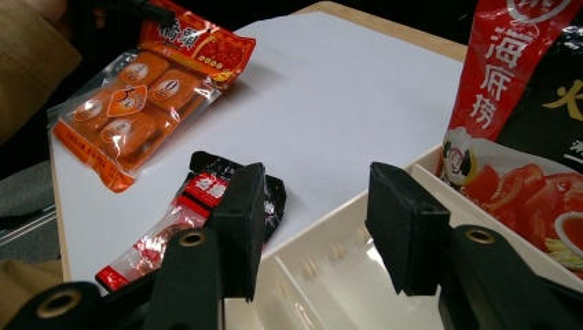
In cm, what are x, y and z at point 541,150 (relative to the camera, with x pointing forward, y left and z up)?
(15.8, -13.3, 0.8)

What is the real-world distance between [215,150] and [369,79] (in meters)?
0.23

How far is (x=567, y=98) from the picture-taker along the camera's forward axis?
141 mm

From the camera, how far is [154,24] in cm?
42.3

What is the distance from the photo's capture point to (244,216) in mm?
70

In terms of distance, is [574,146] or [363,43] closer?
[574,146]

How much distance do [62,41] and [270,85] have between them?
281mm

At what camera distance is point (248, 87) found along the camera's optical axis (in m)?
0.43

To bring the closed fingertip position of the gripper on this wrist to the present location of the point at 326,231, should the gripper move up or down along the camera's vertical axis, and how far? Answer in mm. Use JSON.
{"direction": "down", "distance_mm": 41}

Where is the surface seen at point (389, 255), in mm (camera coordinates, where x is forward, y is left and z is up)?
(85, -28, -26)

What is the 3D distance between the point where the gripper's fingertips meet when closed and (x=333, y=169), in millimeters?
197

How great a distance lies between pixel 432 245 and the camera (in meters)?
0.07

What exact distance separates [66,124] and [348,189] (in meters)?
0.39

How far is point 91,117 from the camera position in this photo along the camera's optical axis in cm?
39.7

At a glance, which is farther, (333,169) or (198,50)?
(198,50)

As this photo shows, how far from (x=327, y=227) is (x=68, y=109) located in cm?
42.7

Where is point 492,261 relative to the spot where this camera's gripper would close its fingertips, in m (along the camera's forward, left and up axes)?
(-0.054, -0.031, -0.013)

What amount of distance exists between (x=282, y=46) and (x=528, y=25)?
1.323ft

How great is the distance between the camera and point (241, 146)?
0.35 m

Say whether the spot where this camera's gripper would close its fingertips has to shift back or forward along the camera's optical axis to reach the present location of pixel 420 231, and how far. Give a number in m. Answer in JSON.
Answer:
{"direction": "back", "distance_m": 0.041}

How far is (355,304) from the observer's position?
212 mm

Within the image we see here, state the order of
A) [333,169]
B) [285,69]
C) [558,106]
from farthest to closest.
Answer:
[285,69] → [333,169] → [558,106]

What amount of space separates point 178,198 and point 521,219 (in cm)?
26.7

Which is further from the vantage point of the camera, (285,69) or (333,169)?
(285,69)

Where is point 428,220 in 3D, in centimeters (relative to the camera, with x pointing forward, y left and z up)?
(7.0, -3.2, -1.3)

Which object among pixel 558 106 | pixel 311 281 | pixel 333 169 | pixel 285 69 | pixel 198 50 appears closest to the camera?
pixel 558 106

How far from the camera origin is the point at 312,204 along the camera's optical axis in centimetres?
28.1
